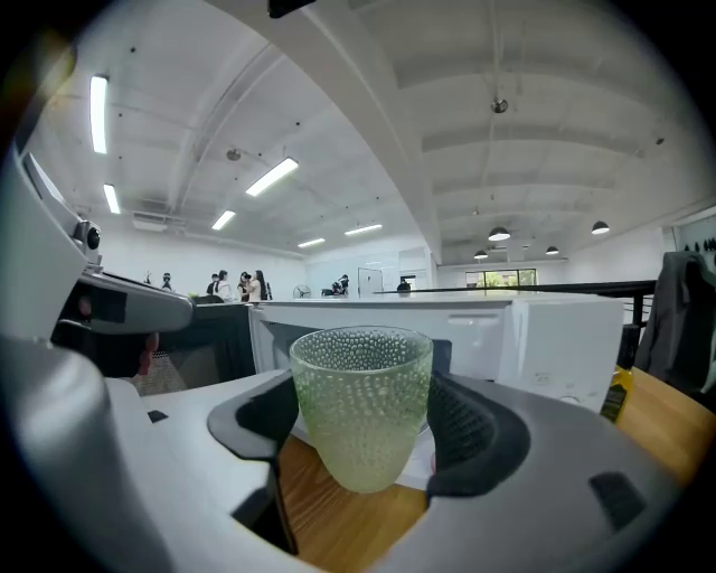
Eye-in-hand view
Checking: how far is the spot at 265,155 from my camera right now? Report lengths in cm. The camera is 259.6 cm from the spot at 265,155.
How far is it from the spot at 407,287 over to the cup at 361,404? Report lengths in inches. Around 111.9 in, point to point.
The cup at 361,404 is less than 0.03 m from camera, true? Nope.
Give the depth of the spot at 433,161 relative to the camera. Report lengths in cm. I'd estimate 311.2 cm.
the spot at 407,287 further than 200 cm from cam Yep.
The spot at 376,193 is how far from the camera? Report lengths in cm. The spot at 376,193 sits about 457.5 cm away.
